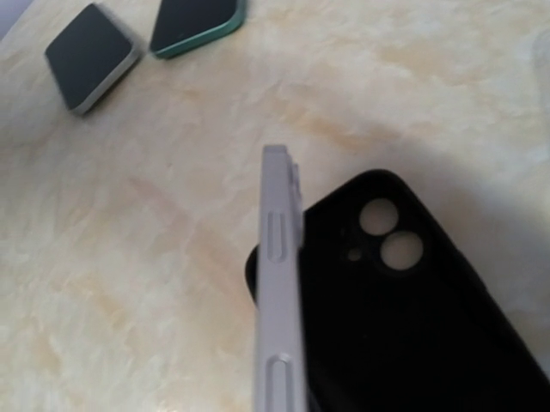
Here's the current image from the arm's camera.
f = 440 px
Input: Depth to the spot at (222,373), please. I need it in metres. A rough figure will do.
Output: I'd say 0.18 m.
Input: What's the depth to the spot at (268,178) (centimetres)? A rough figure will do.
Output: Looks like 12 cm.
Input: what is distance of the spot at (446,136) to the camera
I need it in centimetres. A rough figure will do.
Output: Looks like 18 cm.
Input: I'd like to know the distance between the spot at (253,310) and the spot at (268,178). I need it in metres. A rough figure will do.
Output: roughly 0.09 m
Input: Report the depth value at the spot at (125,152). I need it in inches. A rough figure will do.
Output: Looks like 11 in.
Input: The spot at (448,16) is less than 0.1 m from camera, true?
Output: no
